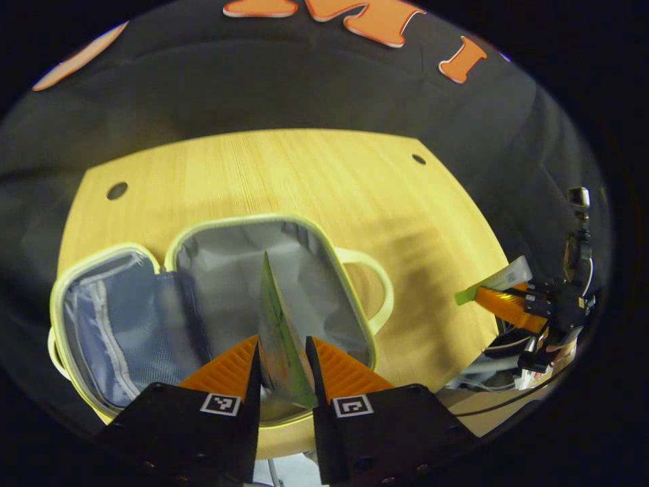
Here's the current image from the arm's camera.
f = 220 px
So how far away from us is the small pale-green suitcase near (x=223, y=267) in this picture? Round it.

29 centimetres

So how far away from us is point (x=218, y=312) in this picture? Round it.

25 centimetres

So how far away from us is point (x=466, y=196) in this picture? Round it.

66 centimetres

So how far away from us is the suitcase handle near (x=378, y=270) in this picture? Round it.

32 centimetres

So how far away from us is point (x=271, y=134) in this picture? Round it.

49 centimetres

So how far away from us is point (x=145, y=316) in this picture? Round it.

19 centimetres

